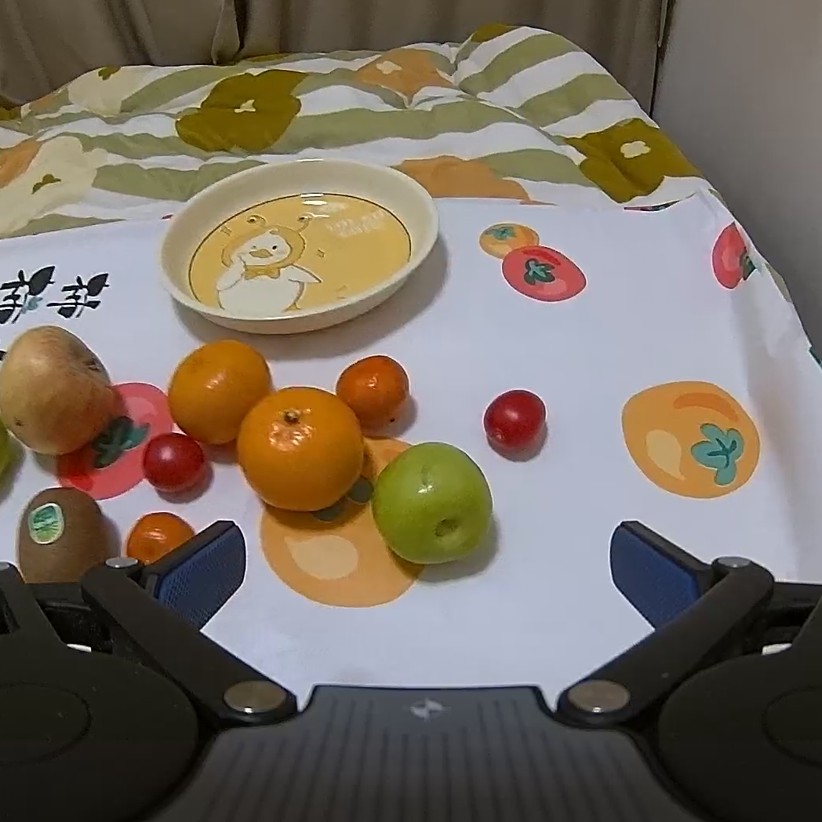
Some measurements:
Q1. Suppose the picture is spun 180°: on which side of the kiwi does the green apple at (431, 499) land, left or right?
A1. left

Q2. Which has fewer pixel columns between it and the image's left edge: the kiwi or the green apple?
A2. the kiwi

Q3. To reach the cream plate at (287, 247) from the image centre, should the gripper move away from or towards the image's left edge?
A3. towards

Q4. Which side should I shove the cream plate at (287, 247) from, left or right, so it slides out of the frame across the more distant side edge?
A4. left

